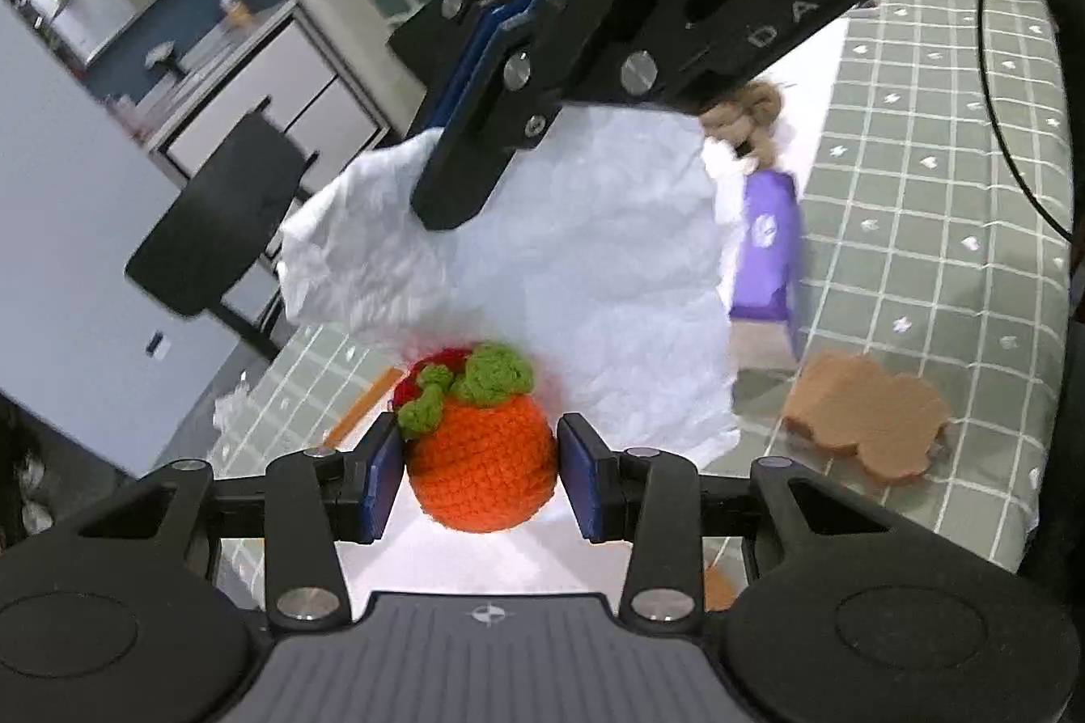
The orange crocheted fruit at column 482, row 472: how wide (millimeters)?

34 millimeters.

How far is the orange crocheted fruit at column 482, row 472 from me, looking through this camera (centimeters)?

12.8 centimeters.

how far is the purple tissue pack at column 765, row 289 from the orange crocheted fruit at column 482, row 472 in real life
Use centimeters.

28.8 centimeters.

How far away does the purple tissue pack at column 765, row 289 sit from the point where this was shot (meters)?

0.353 meters.

